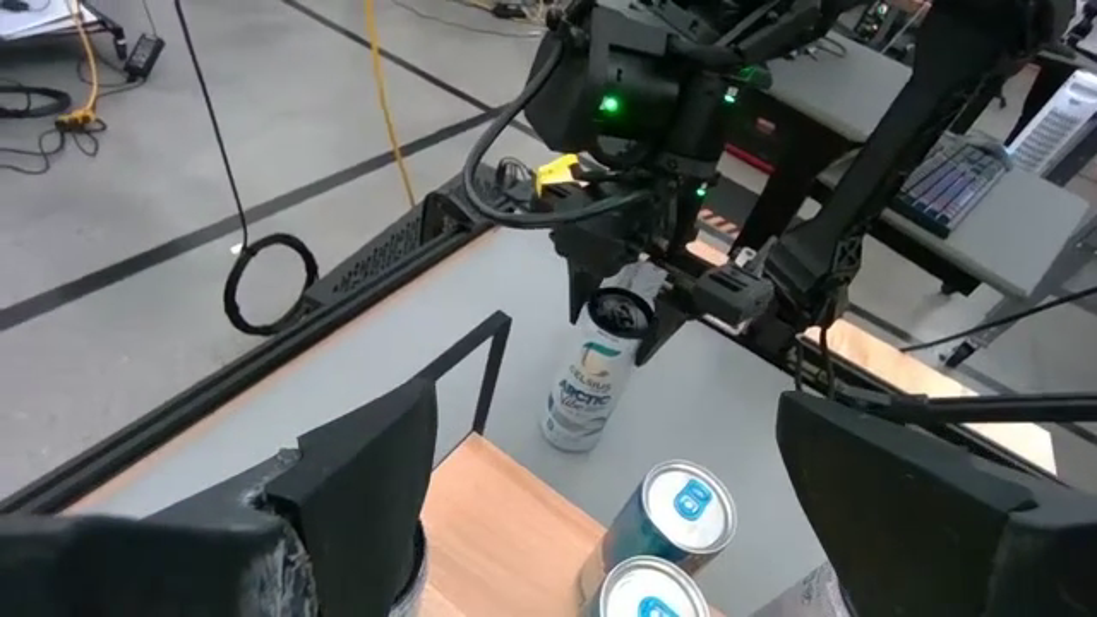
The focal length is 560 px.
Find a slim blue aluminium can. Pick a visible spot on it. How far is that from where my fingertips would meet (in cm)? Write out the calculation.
Where the fingertips would meet: pixel (604, 410), depth: about 11.0 cm
Slim blue aluminium can: pixel (676, 521), depth: about 28.6 cm
Forward = object depth - fingertip depth = 28.6 - 11.0 = 17.6 cm
Right of the fingertips: about 5.3 cm
Down from the fingertips: about 8.8 cm
Distance = sqrt(forward^2 + right^2 + down^2) = sqrt(17.6^2 + 5.3^2 + 8.8^2) = 20.4 cm
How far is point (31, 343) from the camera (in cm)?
134.1
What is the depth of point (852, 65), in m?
1.152
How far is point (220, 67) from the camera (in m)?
2.479
